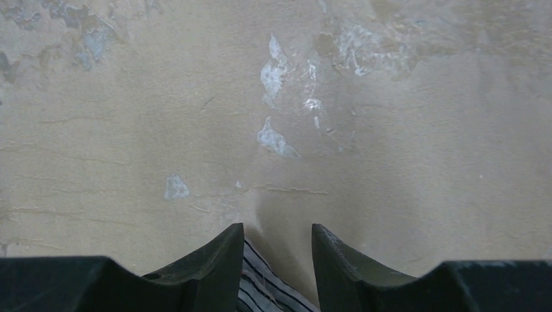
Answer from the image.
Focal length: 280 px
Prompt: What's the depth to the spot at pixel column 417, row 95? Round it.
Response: Looks like 0.16 meters.

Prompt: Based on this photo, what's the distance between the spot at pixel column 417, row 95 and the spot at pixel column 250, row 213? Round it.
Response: Roughly 0.12 meters.

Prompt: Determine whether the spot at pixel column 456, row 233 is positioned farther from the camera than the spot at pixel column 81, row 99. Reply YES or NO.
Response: NO

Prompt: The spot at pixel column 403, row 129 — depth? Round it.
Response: Around 0.16 meters.

